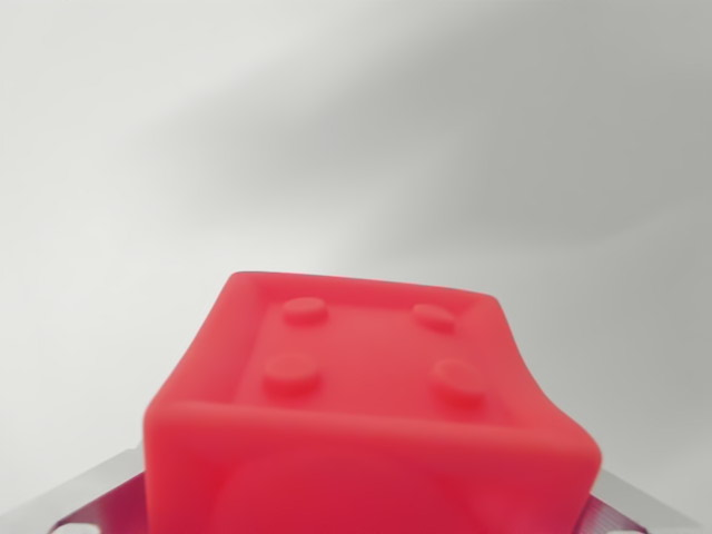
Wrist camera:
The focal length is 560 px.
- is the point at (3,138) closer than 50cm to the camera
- Yes
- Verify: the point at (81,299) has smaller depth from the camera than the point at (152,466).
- No
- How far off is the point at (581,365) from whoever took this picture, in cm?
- 23.1cm
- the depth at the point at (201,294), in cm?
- 22.1cm
